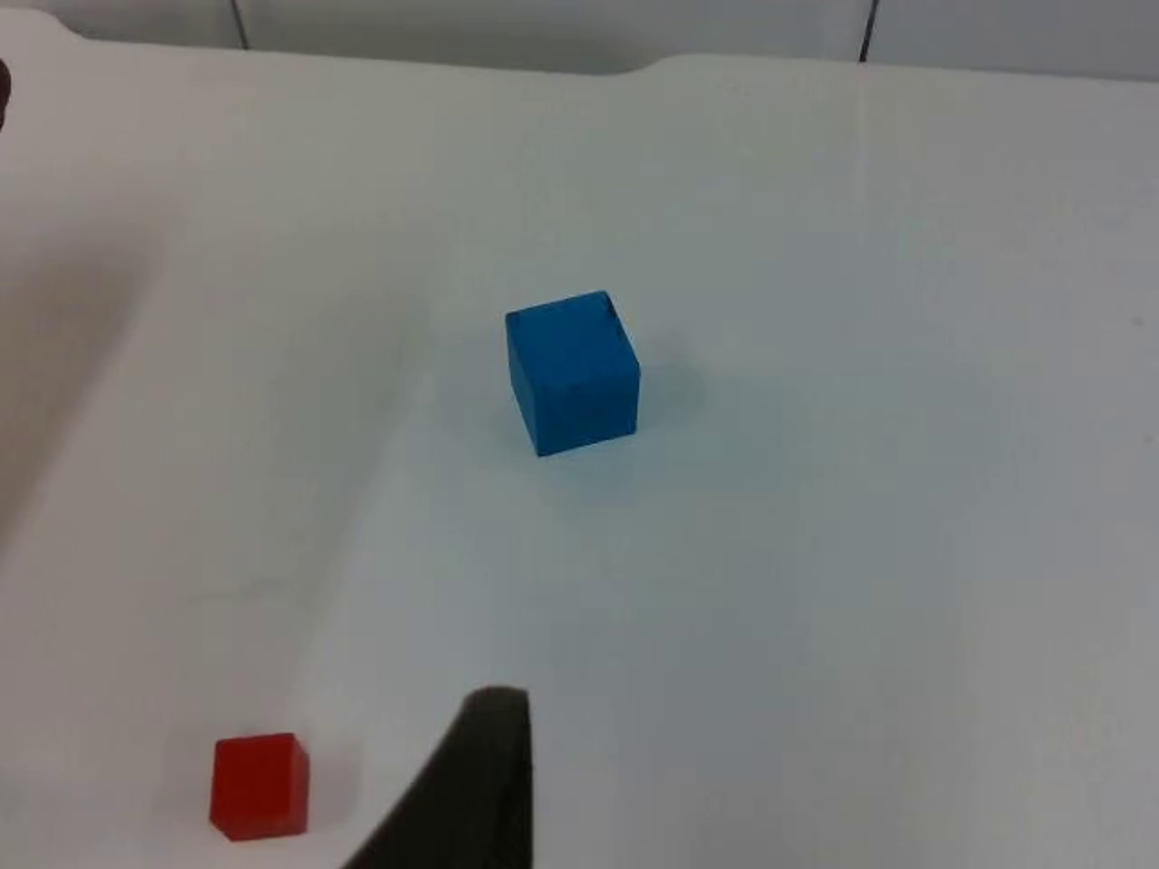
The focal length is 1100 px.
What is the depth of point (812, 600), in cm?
46.9
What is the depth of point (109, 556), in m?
0.486
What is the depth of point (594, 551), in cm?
48.5
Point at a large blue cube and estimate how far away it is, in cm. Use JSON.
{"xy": [574, 372], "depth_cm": 48.0}
